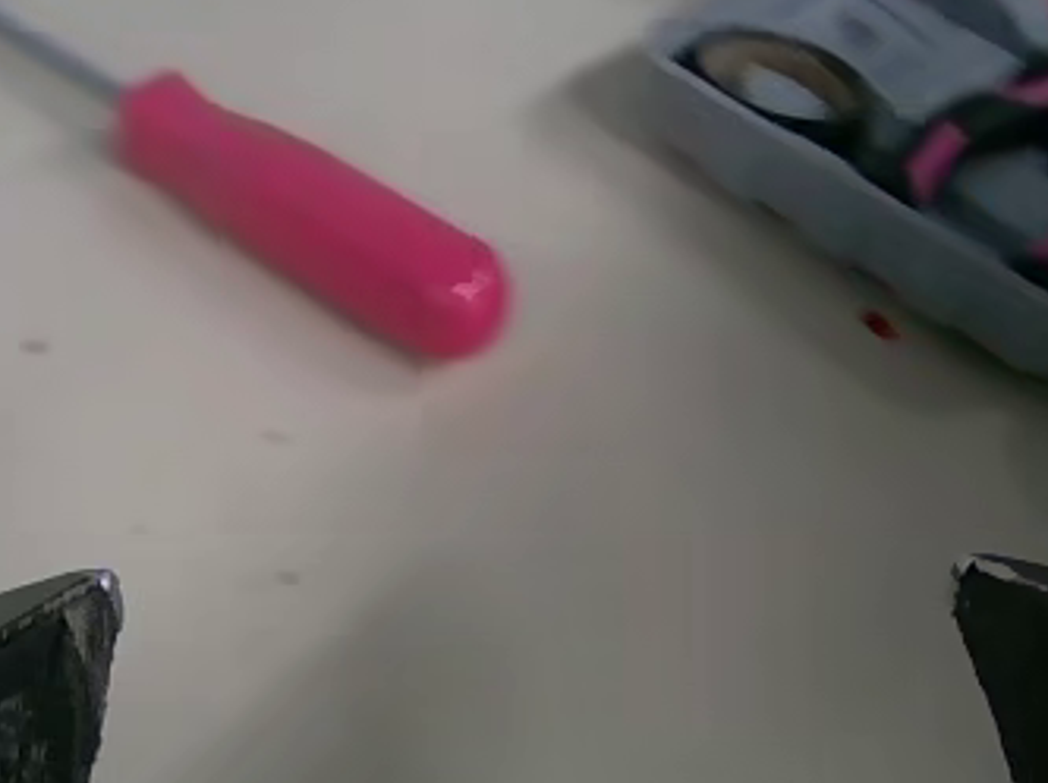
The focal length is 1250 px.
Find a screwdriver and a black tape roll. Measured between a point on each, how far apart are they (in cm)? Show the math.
Screwdriver: pixel (376, 256), depth: about 21.3 cm
Black tape roll: pixel (725, 58), depth: about 26.8 cm
Offset in the image plane: about 9.0 cm
Depth offset = 26.8 - 21.3 = 5.5 cm
Distance = sqrt(offset in the image plane^2 + depth offset^2) = sqrt(9.0^2 + 5.5^2) = 10.5 cm
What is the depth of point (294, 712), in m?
0.17
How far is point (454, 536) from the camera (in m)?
0.20
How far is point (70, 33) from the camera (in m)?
0.26
